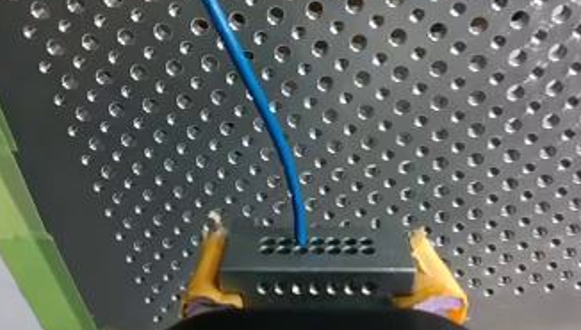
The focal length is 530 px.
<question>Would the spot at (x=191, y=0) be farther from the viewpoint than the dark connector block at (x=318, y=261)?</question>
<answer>Yes</answer>
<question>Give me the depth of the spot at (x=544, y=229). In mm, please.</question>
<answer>339 millimeters</answer>
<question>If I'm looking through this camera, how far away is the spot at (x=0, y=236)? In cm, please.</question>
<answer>37.1 centimeters</answer>
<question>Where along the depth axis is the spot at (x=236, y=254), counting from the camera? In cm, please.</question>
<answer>11.7 centimeters</answer>
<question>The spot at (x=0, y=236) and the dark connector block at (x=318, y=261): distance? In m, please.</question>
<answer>0.328 meters</answer>
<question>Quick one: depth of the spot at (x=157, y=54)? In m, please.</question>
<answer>0.292 meters</answer>
